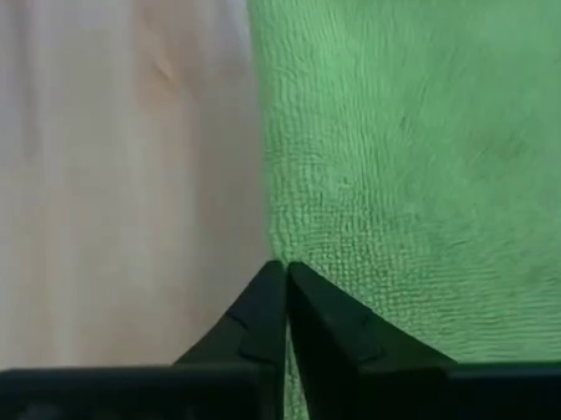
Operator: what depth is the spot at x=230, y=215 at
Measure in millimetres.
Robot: Approx. 136 millimetres.
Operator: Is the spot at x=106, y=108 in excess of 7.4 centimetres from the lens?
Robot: Yes.
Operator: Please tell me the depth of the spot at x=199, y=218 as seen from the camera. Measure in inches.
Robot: Approx. 5 inches.
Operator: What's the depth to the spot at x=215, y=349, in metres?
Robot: Approx. 0.06 metres.
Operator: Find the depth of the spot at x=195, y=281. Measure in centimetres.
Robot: Approx. 13 centimetres.
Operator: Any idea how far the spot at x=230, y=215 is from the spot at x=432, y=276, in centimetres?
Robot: Approx. 7 centimetres.
